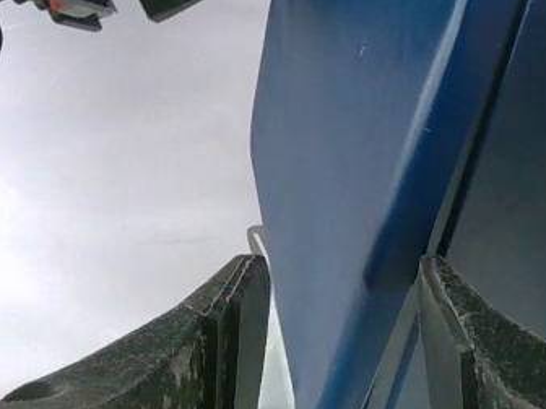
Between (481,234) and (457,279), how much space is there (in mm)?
31

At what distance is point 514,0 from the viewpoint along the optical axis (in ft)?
0.35

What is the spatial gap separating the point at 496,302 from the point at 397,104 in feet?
0.21

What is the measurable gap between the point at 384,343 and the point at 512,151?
6.2 centimetres

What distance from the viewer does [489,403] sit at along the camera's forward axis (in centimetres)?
6.7

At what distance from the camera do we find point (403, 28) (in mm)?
132

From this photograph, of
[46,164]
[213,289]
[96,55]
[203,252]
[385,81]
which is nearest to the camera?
[213,289]

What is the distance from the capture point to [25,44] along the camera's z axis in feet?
1.39

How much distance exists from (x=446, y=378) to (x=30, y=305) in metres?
0.56

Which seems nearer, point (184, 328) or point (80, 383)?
point (80, 383)

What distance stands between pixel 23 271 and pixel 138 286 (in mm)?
95

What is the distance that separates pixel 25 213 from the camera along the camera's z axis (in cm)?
52.4

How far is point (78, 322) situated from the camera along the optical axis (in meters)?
0.62

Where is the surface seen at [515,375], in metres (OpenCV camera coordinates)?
(0.029, 0.021, 0.073)

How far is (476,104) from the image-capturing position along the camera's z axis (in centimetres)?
12.0

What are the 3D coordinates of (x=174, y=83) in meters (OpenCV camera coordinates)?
(-0.066, -0.084, 0.452)

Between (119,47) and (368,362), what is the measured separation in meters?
0.32

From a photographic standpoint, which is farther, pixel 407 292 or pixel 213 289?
pixel 407 292

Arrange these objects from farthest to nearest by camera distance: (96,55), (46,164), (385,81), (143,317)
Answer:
(143,317), (46,164), (96,55), (385,81)

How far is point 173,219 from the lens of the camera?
547 millimetres

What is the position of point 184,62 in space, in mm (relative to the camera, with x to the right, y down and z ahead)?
(-59, -96, 441)

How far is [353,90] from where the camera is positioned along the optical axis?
0.16 meters

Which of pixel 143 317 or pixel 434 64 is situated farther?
pixel 143 317
